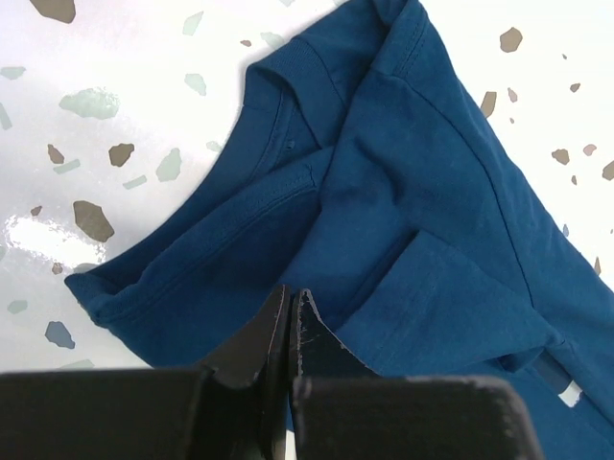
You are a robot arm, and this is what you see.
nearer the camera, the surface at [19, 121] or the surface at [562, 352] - The surface at [19, 121].
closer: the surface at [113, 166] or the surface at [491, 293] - The surface at [113, 166].
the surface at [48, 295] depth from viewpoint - 16.7 cm.
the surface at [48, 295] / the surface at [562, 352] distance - 32.9 cm.
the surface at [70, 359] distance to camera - 17.5 cm.
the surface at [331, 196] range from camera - 19.5 cm.
